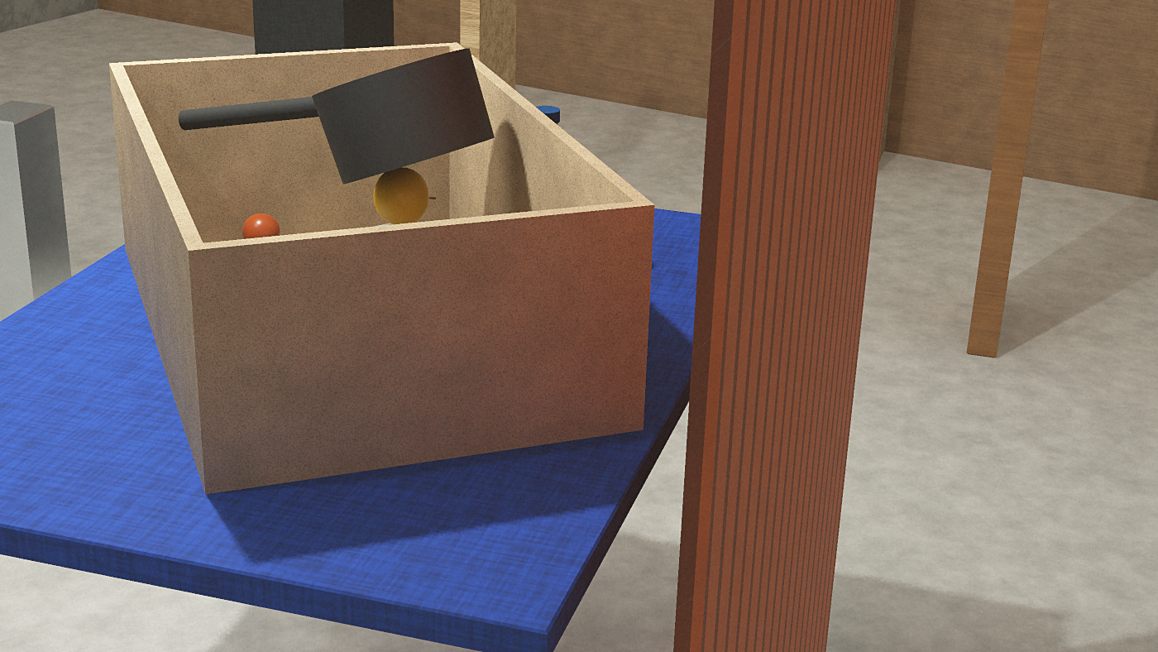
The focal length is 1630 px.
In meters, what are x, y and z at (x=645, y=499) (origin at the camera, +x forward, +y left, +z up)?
(2.810, -0.115, -0.299)

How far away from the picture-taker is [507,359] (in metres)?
1.426

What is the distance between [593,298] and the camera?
4.701ft

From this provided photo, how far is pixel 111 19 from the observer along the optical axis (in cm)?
590.7

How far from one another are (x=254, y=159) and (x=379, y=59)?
18.5cm

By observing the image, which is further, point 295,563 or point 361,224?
point 361,224

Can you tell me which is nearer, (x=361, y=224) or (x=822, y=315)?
(x=822, y=315)

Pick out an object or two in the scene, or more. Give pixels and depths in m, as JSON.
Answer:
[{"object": "pot", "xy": [380, 115], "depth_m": 1.607}]

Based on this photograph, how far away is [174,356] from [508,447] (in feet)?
1.045

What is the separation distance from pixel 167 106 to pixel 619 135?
3023 mm

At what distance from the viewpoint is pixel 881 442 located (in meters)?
3.032

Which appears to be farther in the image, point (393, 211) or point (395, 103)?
point (393, 211)

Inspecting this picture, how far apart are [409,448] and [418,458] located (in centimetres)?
1.4

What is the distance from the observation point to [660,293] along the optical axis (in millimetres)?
1812

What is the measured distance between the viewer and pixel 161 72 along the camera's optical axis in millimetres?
1808

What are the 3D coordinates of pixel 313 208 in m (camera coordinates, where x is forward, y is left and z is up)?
(1.933, 0.315, 0.140)

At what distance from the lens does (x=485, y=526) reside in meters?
1.338

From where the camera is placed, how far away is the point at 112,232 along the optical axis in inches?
154.15
